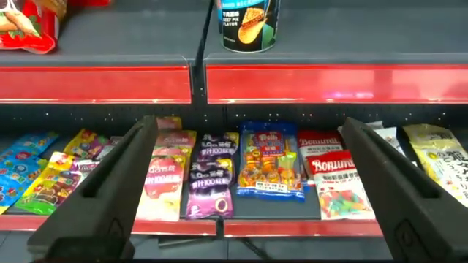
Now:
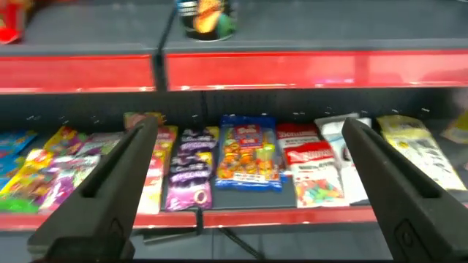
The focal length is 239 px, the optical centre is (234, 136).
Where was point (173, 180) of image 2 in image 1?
[193, 186]
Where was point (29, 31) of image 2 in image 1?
[63, 39]
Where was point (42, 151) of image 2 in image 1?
[63, 154]
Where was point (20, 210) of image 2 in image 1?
[43, 213]
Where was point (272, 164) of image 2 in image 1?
[294, 172]
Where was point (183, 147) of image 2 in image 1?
[203, 153]
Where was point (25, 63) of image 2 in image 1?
[61, 73]
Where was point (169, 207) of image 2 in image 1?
[189, 215]
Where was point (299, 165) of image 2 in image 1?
[323, 175]
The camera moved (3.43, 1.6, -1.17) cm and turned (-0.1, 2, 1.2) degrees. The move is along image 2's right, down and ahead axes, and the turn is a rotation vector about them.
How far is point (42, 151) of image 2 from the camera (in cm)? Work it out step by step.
In image 1: (63, 154)
Lens distortion: small
Without the rotation = (63, 154) rotated by (0.1, -2, -1.2) degrees = (51, 158)
Parallax in x = 51 - 42 = 9 px, too small to triangulate
Estimated depth ≈ 65.5 cm
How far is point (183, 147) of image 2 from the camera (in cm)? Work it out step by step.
In image 1: (203, 153)
Lens distortion: small
Without the rotation = (203, 153) rotated by (0.1, -2, -1.2) degrees = (195, 153)
Parallax in x = 195 - 183 = 12 px
Pixels from centre = 195 - 234 = -39 px
Depth = (focal length · move right - pixels from centre · move ahead) / parallax = (239 · 3.43 - (-39) · (-1.17)) / 12 = (819.77 - 45.63) / 12 = 774.14 / 12 = 64.5 cm
